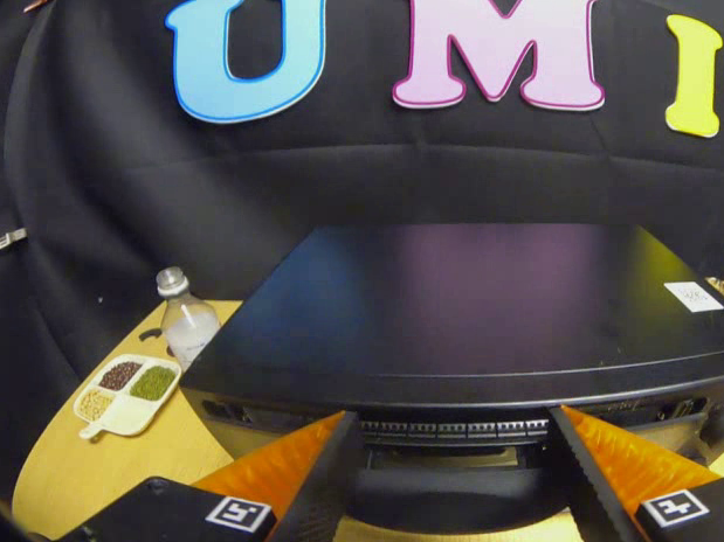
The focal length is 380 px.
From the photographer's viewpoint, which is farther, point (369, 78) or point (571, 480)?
point (369, 78)

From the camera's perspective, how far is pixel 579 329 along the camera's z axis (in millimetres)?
160

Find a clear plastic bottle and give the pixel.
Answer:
(186, 318)

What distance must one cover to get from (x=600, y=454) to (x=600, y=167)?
619 mm

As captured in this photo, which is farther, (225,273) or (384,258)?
(225,273)

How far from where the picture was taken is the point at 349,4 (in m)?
0.471

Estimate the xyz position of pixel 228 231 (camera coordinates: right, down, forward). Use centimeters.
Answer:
(-25.1, -8.0, 68.0)

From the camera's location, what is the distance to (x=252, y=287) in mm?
724

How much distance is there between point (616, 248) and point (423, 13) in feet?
1.687

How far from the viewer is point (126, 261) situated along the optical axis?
710 millimetres

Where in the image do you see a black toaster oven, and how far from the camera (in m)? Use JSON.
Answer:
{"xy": [487, 324], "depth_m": 0.176}

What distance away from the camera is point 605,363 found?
135 mm

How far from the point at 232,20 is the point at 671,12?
0.804 metres

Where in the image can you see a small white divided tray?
[126,395]

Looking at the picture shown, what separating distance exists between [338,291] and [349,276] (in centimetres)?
2.1

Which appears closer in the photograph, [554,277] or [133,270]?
[554,277]

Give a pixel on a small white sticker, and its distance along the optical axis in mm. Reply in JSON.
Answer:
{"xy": [693, 296], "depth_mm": 162}

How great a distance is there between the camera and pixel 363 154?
594mm

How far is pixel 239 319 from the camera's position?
0.209 m

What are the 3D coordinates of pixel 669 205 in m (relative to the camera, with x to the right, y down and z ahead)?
(0.569, -0.148, 0.542)

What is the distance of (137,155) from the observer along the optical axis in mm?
620
